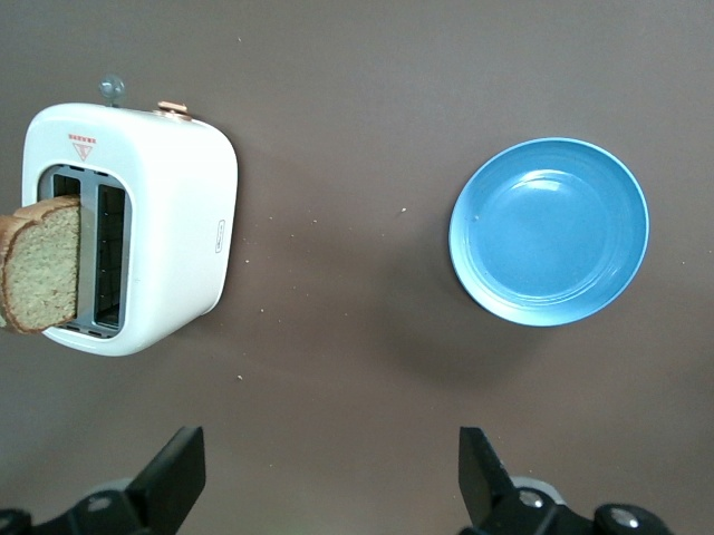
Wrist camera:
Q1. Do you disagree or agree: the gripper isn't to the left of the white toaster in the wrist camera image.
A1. agree

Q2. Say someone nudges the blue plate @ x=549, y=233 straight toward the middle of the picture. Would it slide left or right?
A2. left

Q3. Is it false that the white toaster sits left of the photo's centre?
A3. no

